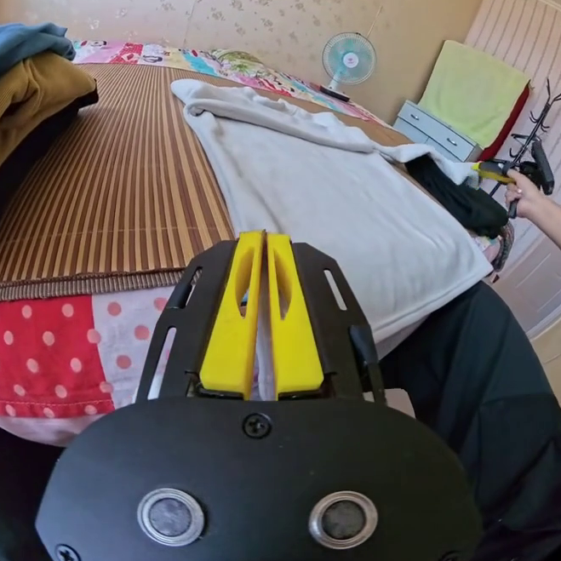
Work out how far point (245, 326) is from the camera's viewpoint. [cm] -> 7.9 cm
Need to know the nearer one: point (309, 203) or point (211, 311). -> point (211, 311)
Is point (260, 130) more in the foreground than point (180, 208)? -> no
